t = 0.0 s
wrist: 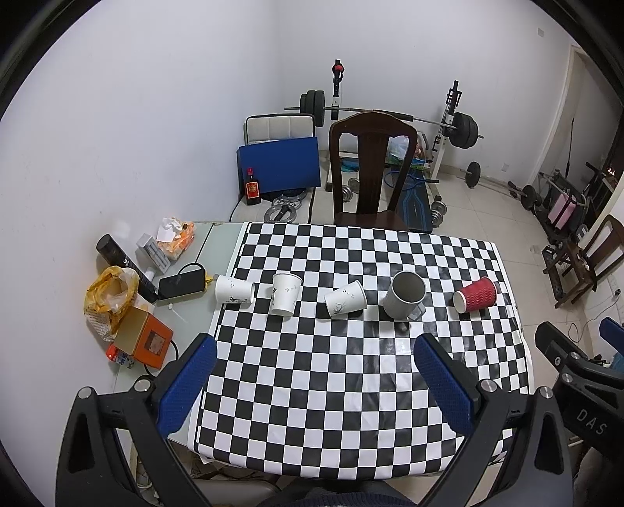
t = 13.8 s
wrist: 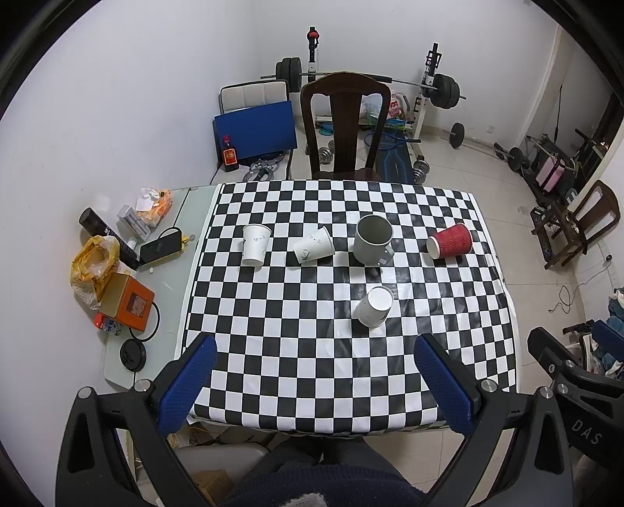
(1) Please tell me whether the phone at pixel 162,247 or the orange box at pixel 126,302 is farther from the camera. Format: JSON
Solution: {"result": "phone"}
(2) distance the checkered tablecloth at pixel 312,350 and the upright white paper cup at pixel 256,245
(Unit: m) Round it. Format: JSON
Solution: {"result_m": 0.27}
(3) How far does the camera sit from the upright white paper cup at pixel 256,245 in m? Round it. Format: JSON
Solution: {"result_m": 0.54}
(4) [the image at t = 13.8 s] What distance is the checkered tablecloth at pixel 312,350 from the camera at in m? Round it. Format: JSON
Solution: {"result_m": 0.48}
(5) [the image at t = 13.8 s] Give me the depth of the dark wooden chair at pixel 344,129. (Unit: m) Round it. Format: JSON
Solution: {"result_m": 1.00}
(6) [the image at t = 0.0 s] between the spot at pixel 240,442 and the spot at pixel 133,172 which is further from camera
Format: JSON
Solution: {"result": "spot at pixel 133,172"}
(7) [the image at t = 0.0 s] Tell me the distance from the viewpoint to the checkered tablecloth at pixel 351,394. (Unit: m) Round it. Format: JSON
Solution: {"result_m": 0.45}
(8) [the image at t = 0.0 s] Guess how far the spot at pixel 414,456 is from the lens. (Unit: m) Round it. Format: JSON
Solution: {"result_m": 0.35}
